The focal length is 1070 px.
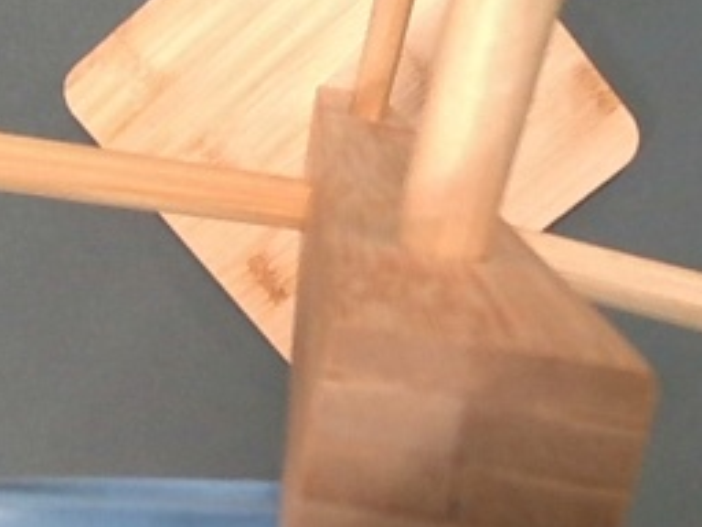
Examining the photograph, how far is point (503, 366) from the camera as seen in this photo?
80 millimetres

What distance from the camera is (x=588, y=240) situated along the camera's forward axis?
428 mm

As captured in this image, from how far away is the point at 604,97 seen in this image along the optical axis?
408mm

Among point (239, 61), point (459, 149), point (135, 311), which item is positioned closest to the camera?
point (459, 149)

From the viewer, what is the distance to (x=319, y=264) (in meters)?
0.114

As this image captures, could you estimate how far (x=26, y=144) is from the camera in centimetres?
17.9

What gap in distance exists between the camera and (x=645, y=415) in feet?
0.267

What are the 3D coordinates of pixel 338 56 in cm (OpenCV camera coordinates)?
(-0.5, -7.7, 39.9)

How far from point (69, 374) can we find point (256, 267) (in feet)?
0.302

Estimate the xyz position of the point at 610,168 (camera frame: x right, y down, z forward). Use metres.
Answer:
(0.097, -0.036, 0.413)

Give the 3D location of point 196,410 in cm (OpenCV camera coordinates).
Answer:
(-6.5, 6.1, 43.7)

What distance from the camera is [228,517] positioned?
0.372ft

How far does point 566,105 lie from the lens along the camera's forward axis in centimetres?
40.8

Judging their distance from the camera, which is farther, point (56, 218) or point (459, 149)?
point (56, 218)

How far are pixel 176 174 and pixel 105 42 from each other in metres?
0.226

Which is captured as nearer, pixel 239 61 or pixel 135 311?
pixel 239 61

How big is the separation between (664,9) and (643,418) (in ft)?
1.180

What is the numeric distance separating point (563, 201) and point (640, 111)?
0.046m

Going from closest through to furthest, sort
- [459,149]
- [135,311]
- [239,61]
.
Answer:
[459,149] < [239,61] < [135,311]

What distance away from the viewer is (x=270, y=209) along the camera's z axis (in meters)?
0.195

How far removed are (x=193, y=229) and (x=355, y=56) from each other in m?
0.090

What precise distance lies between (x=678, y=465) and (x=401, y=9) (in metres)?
0.271

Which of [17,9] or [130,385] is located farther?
[130,385]
